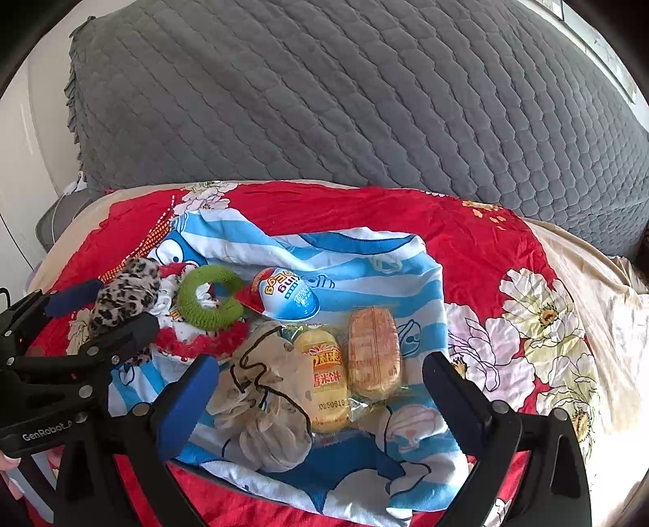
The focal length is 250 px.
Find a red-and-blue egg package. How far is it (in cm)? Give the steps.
Pixel: (288, 296)
Endpoints: (251, 281), (316, 313)
Apparent size = √((316 − 251)² + (313 − 281)²) = 72 px
True size ≈ 6.2 cm
Distance = focal length × true size ÷ apparent size = 250 × 6.2 ÷ 72 = 21.5 cm
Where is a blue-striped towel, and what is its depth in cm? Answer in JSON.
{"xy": [365, 251], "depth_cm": 21.1}
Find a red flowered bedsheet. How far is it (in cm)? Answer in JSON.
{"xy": [486, 251], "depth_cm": 27.4}
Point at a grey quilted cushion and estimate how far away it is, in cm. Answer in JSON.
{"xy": [365, 101], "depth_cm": 33.8}
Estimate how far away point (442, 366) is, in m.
0.093
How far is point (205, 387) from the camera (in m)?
0.093
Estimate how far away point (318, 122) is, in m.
0.370
